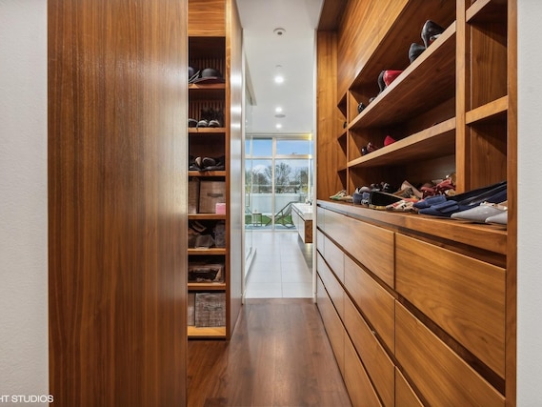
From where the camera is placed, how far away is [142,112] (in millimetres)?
746

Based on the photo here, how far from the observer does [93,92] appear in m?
0.54

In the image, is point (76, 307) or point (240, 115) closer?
point (76, 307)

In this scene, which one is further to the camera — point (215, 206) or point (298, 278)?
point (298, 278)

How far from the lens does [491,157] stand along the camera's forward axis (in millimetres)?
812

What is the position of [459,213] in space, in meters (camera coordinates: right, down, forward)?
(0.47, 0.02, 0.65)

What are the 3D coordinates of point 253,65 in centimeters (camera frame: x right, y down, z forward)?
(-22, -180, 347)

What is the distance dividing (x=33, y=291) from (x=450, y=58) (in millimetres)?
1456

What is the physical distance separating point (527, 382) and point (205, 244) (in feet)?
6.64

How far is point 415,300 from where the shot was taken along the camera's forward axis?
761 millimetres

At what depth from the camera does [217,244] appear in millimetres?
2202

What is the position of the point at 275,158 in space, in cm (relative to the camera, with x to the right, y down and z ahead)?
(15, -133, 788)

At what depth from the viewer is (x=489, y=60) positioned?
800 millimetres

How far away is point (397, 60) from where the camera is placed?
180cm

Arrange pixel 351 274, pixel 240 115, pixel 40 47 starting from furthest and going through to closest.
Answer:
pixel 240 115 → pixel 351 274 → pixel 40 47

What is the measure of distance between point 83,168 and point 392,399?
3.67 ft

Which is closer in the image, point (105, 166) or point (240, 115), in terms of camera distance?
point (105, 166)

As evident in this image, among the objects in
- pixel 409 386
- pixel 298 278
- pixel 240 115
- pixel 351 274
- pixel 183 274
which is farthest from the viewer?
pixel 298 278

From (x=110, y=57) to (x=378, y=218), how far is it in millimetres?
979

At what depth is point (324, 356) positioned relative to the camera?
180 cm

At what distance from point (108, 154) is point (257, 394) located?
1.49m

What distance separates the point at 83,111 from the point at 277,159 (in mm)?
7488

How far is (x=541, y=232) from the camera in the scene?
1.42 feet
